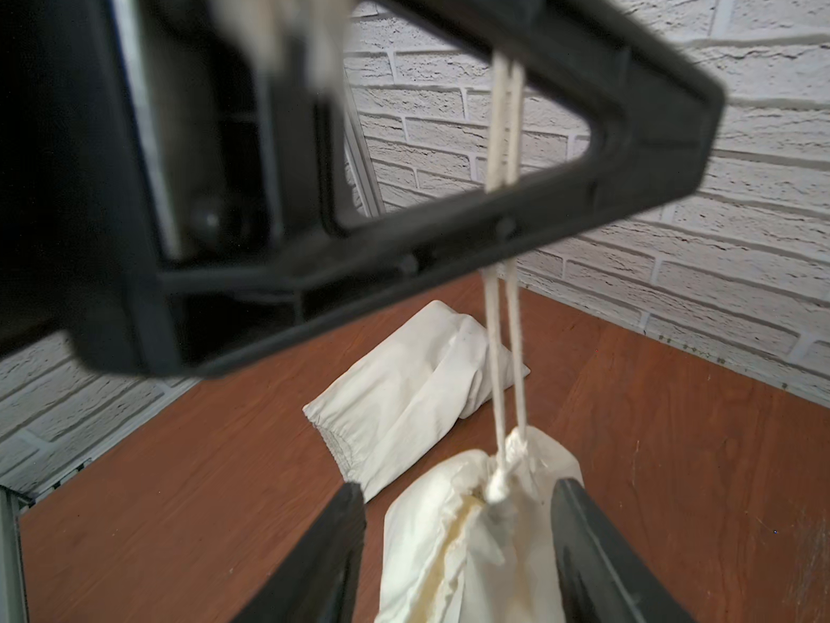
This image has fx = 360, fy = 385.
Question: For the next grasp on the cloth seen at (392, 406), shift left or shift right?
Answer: Left.

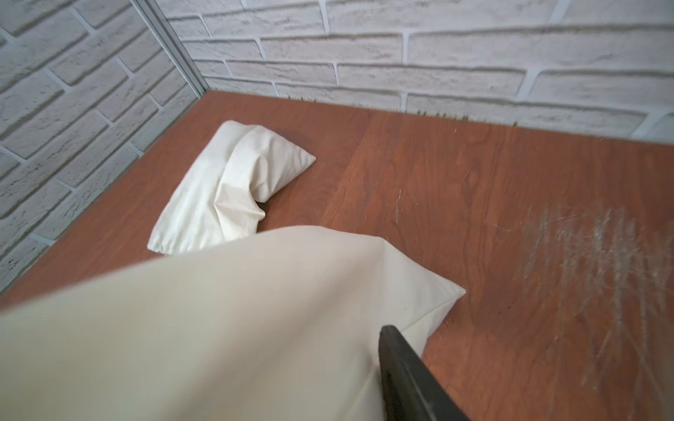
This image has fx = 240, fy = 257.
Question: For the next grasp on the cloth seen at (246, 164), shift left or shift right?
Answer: Left.

